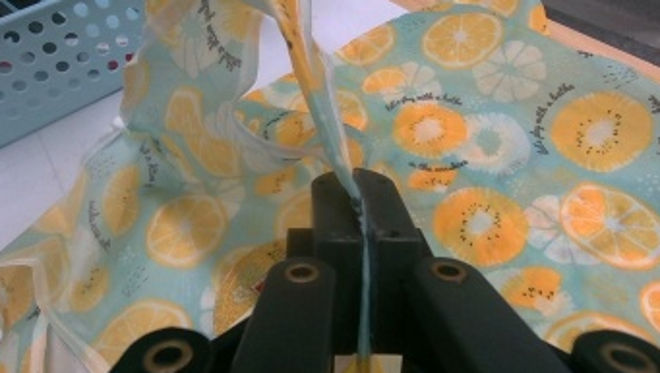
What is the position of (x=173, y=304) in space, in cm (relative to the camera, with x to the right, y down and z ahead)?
(-8.1, 6.1, 21.3)

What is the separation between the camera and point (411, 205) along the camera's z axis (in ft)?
0.79

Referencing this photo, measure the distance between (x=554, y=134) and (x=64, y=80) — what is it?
0.33 meters

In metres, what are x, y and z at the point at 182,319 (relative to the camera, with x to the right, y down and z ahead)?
(-0.074, 0.067, 0.209)

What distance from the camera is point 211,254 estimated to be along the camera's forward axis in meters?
0.23

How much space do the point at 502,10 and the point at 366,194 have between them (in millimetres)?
277

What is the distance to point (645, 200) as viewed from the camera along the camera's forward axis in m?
0.23

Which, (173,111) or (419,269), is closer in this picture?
(419,269)

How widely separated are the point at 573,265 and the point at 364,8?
0.27m

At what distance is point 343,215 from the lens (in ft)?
0.30

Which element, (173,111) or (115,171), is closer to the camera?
(173,111)

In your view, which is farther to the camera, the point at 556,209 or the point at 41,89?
the point at 41,89

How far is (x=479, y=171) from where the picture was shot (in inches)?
9.88

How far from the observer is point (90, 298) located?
213mm

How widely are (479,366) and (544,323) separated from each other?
0.561 ft

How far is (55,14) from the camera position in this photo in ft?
0.84

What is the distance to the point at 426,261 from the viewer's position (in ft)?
0.25

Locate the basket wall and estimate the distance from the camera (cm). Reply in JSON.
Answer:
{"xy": [18, 66], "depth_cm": 26.1}
